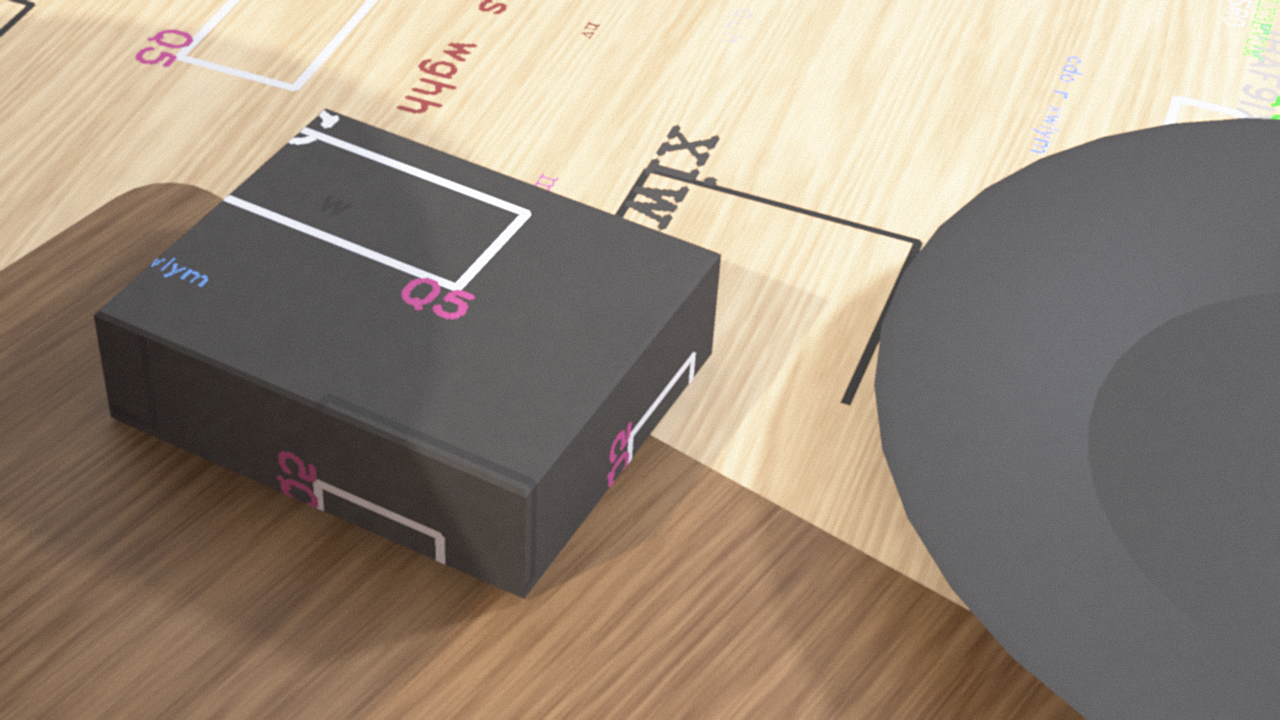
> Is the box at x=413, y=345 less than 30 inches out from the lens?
Yes.
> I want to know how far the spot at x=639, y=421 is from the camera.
15.3 inches.
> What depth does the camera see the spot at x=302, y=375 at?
14.5 inches.
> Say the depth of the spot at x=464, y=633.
14.3 inches.
